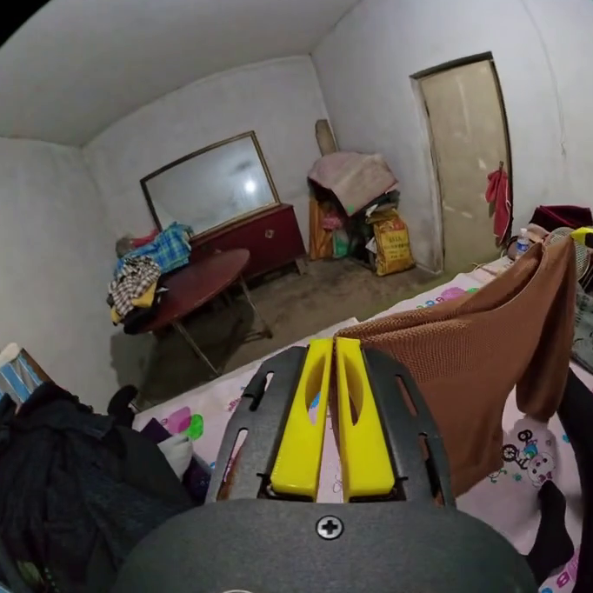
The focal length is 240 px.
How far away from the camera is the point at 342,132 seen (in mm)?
3128

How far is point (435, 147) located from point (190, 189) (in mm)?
3143

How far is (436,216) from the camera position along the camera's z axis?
7.420ft

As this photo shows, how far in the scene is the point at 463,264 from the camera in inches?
86.60

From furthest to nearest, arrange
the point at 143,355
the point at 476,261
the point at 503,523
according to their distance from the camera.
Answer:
the point at 143,355
the point at 476,261
the point at 503,523

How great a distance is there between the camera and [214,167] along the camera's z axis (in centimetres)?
329.6

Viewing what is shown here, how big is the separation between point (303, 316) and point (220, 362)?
3.425ft

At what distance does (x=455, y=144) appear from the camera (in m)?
1.70

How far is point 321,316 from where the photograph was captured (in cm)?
262.4

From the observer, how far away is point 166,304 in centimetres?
197.4

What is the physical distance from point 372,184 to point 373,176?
0.10 m

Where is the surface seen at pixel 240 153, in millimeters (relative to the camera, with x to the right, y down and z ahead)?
(-844, -2100, 3303)

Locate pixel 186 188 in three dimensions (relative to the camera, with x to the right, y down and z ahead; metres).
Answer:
(-1.612, -1.616, 3.311)

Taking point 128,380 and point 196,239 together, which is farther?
point 196,239

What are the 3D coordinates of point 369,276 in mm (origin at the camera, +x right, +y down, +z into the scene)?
(906, -262, 2990)

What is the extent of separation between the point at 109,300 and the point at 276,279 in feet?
7.81

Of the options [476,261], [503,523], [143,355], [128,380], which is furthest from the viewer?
[143,355]

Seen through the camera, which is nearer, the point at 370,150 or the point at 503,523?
the point at 503,523

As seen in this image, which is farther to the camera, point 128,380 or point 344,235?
point 344,235

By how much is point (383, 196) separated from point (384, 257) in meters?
0.72

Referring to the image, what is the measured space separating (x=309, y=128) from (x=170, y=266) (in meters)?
2.79

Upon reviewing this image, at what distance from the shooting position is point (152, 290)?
70.47 inches

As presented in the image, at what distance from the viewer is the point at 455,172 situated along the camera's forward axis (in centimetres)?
186.2
